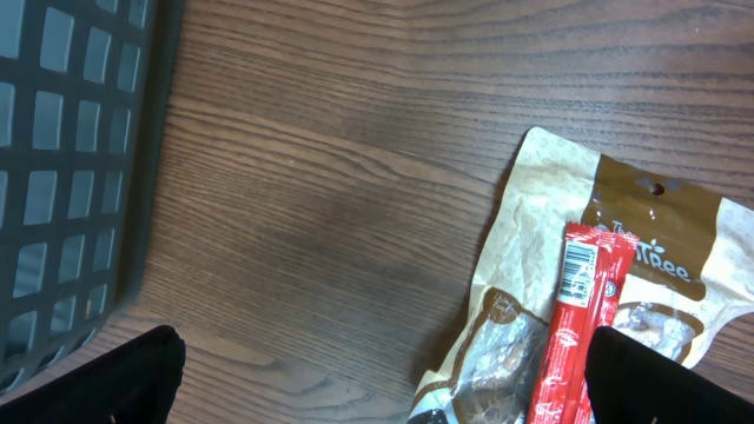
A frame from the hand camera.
(1) Horizontally speaking, would a leftward step take the gripper toward the red stick pack @ (597, 257)? (Y/N)
Solution: N
(2) Seen in this image, does the gripper lie right or left of the brown snack bag @ (687, 293)?
Solution: left
(3) Hey, if I nudge the gripper 200mm forward, are the fingertips going to end up short of the brown snack bag @ (687, 293)? (Y/N)
Solution: N
